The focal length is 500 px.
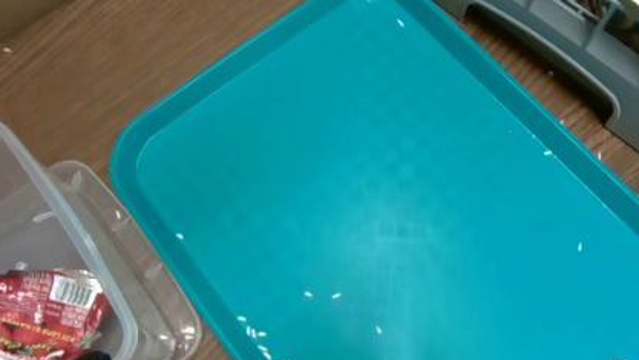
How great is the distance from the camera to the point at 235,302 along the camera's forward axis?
37.0 cm

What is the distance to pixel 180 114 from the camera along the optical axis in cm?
43.0

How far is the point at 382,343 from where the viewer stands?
348 mm

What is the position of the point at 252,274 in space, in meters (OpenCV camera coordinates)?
(-0.050, 0.072, 0.376)

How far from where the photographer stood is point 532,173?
38.4 cm

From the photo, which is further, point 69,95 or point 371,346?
point 69,95

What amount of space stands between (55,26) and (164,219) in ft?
0.728

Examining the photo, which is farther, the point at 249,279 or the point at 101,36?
the point at 101,36

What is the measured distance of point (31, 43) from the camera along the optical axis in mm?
473

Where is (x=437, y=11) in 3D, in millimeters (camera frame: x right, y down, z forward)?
(102, -145, 429)

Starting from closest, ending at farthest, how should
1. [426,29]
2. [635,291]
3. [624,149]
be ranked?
[635,291]
[624,149]
[426,29]

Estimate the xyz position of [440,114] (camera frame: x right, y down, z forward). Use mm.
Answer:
(101, -55, 410)

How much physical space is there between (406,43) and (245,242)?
8.65 inches

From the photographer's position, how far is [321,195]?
1.292 ft

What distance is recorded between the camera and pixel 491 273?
14.13 inches

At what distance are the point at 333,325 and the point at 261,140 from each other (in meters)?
0.161

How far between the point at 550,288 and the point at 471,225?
0.074m

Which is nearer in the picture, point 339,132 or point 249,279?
point 249,279

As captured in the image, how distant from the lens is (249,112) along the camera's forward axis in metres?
0.426

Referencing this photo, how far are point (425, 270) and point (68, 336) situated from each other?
253 millimetres

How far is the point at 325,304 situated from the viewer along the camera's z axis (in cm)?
36.3

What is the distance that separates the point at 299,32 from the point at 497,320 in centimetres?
29.3

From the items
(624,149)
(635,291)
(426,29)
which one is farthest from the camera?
(426,29)
